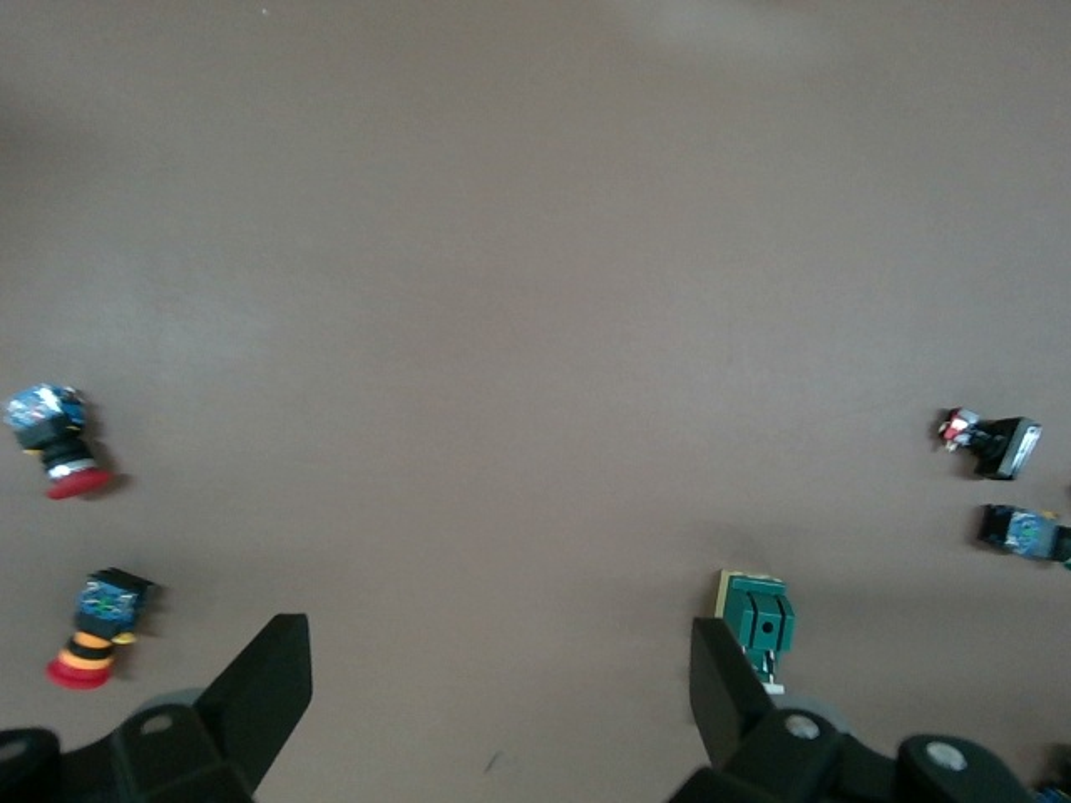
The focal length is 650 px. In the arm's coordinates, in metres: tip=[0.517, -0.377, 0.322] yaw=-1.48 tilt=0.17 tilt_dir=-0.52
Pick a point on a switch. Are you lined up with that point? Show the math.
Switch: pixel (755, 616)
Where the gripper would land: (486, 511)
Offset right in the picture ≈ 0.194 m
Offset up in the picture ≈ -0.077 m
Picture right, in the arm's axes = (cos(yaw), sin(yaw)) = (cos(-1.48), sin(-1.48)) = (0.091, -0.996)
Picture up, in the arm's axes = (-sin(yaw), cos(yaw)) = (0.996, 0.091)
Move = offset right × picture right + offset up × picture up = 0.194 × (0.091, -0.996) + (-0.077) × (0.996, 0.091) = (-0.059, -0.200) m
Target = tip + move = (0.517, -0.377) + (-0.059, -0.200) = (0.458, -0.577) m
Length of the move = √((-0.059)² + (-0.200)²) = 0.209 m
Lined up (within 0.02 m)? 0.209 ≥ 0.02, so no
